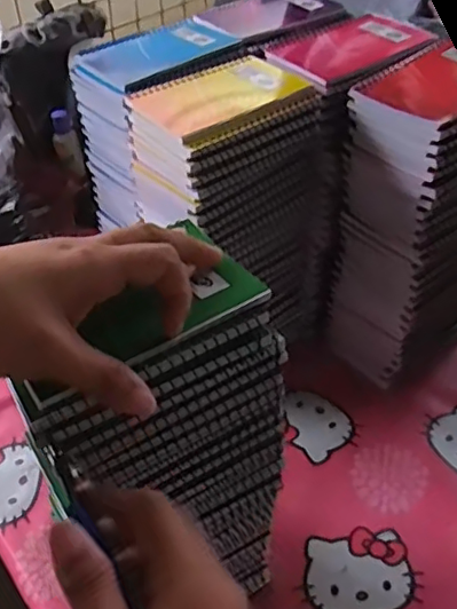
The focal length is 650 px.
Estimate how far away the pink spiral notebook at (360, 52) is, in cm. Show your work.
Edge pixels: (264, 54), (435, 37)
Physical size ≈ 15.6 cm
Size in the image = sqrt((435 - 264)^2 + (54 - 37)^2) = 172 px
Depth = focal length * physical size / size in the image = 650 * 15.6 / 172 = 59.0 cm
